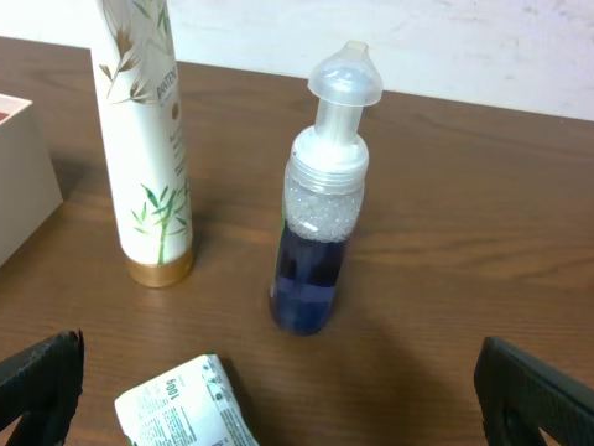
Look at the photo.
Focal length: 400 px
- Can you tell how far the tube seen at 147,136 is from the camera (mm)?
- 204 mm
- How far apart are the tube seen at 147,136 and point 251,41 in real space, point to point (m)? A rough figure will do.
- 0.42 m
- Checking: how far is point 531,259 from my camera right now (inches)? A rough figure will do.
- 14 in
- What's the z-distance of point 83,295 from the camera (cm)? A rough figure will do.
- 27 cm
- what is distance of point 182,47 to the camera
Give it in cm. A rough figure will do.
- 57 cm
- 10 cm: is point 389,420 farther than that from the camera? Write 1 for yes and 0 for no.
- 1
